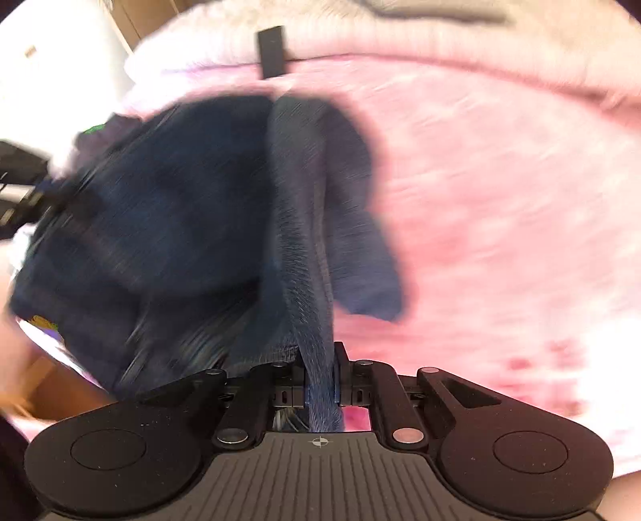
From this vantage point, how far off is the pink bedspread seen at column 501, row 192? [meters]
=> 0.391
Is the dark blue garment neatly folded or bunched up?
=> The dark blue garment is bunched up and hanging loosely.
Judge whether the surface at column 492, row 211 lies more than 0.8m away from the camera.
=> No
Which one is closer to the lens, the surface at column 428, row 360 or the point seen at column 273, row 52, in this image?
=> surface at column 428, row 360
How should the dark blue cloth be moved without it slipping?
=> Keep a firm grip on the fabric and lift it slowly so the loose parts don't drag or snag.
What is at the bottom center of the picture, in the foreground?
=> A black two-fingered gripper
